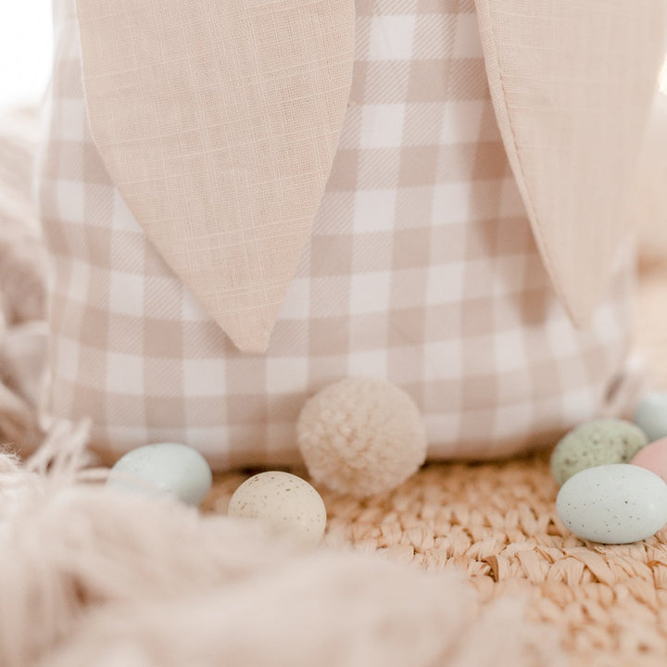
From the camera, how far is the cream egg at (282, 505)? (Unit: m)
Answer: 0.394
Distance of the fuzzy pom pom from the lens? (Unit: m)
Answer: 0.420
If I'm looking through this camera, how far away is the pale blue speckled egg at (164, 471)? (Unit: m)
Answer: 0.415
Tell me the distance between the camera and the green speckled egg at (596, 446). (Unit: m)
Answer: 0.437
What distance separates the point at (303, 191) from the camera? (Unit: m)
Answer: 0.406
